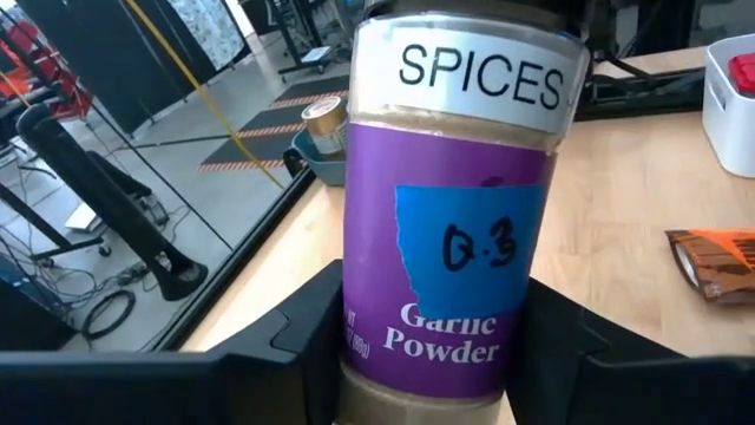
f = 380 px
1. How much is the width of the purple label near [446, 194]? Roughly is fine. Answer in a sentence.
Side to side, the width of the purple label near [446, 194] is about 4 cm.
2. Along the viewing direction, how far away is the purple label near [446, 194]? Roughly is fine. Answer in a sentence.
Relative to the camera, the purple label near [446, 194] sits at a depth of 7 cm.
